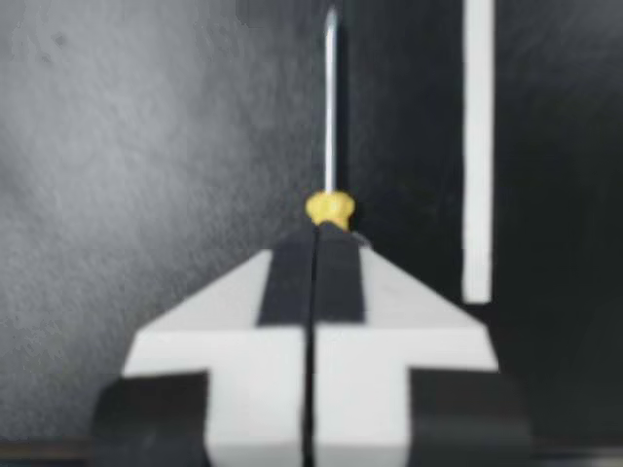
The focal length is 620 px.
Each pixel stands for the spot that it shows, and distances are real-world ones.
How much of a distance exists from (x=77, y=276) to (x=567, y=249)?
0.640 ft

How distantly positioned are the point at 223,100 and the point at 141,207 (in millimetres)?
54

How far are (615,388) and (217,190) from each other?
173 mm

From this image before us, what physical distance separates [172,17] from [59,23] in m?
0.047

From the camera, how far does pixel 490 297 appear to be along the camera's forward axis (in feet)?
0.787

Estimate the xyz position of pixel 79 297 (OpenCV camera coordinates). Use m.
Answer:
(-0.095, 0.023, 0.256)

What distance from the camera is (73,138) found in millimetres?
253

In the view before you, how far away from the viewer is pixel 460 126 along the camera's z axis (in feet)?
0.777

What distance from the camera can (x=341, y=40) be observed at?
0.239m

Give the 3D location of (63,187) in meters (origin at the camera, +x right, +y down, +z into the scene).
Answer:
(-0.100, -0.023, 0.254)

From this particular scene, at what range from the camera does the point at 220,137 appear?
24.7cm

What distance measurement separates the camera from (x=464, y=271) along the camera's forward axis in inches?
9.44

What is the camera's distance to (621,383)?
9.34 inches

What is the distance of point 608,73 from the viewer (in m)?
0.232

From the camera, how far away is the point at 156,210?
0.823 feet

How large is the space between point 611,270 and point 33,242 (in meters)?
0.230

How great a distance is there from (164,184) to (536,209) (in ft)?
0.478

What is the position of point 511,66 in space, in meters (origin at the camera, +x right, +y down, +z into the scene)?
(0.077, -0.067, 0.234)
